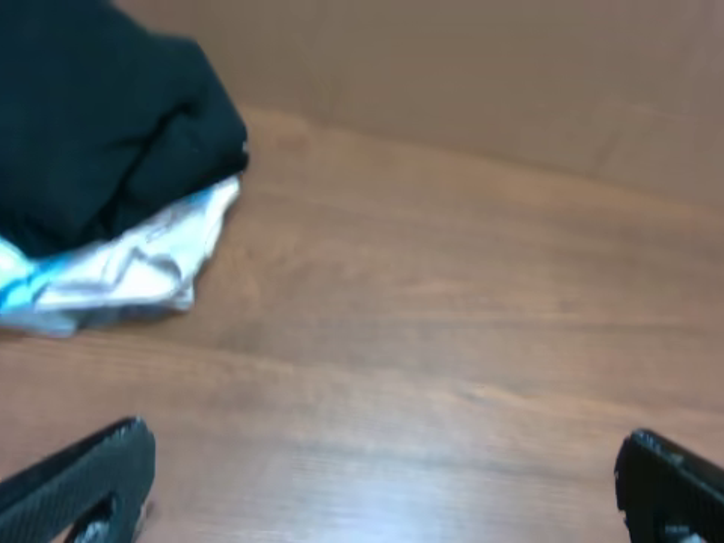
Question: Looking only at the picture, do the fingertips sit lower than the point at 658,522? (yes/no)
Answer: No.

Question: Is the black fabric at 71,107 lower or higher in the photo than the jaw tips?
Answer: Higher.

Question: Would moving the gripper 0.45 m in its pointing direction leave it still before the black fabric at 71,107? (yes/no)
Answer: No.

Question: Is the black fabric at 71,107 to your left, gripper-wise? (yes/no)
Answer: Yes.

